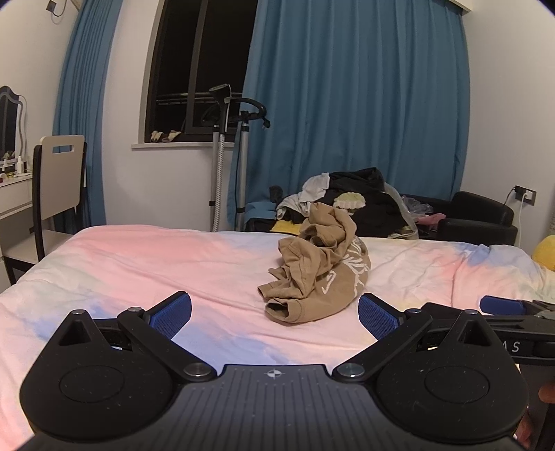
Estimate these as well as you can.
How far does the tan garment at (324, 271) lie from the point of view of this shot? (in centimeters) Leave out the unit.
40.9
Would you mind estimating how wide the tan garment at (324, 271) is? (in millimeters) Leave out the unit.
163
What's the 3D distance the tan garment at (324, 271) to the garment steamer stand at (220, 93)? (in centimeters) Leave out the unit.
105.8
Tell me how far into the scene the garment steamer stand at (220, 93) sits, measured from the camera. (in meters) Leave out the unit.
1.099
